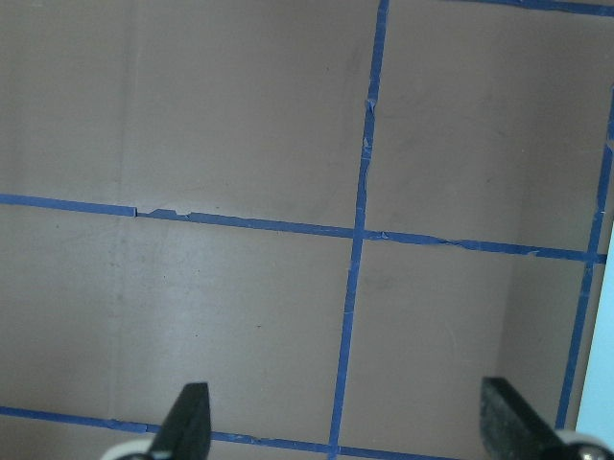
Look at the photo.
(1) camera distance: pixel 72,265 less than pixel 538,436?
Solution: no
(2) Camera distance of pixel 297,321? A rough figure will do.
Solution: Maybe 47cm.
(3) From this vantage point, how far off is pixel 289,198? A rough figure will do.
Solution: Depth: 46cm.
